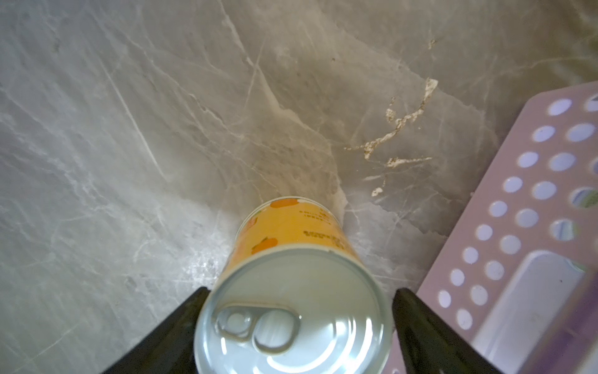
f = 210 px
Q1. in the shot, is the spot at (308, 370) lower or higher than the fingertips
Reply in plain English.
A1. The spot at (308, 370) is lower in the shot.

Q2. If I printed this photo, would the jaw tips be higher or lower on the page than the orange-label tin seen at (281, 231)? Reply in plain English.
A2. The jaw tips are lower in the photo.

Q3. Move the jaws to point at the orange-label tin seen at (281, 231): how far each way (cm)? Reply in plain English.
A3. The in-plane displacement between the gripper axis and the orange-label tin seen at (281, 231) amounts to 0.8 centimetres left and 3.3 centimetres up.

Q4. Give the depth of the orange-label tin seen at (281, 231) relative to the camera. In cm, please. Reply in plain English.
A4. The estimated depth of the orange-label tin seen at (281, 231) from the camera is 8.5 centimetres.

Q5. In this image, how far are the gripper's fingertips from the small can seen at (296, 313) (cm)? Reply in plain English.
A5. Measured from the fingertips, the small can seen at (296, 313) is 1.6 centimetres away.

